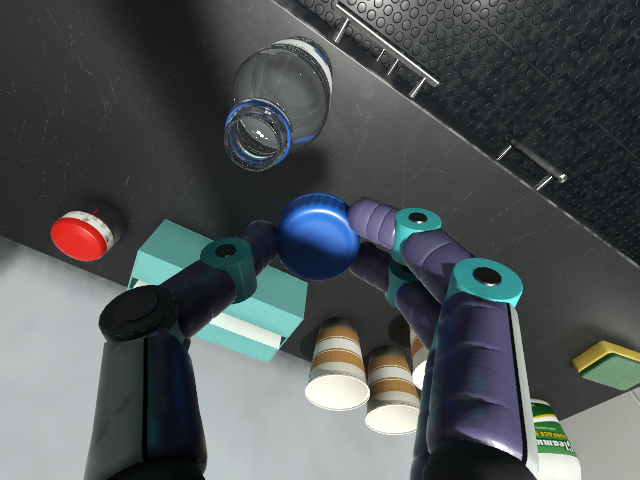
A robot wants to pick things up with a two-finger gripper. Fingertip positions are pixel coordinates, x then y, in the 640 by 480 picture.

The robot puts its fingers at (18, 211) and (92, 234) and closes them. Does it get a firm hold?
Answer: No

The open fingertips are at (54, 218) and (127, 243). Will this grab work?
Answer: Yes

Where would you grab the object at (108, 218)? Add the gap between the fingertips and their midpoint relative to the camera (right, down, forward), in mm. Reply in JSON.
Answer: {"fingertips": [[60, 205], [119, 251]], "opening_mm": 83, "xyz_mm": [-287, -13, 401]}

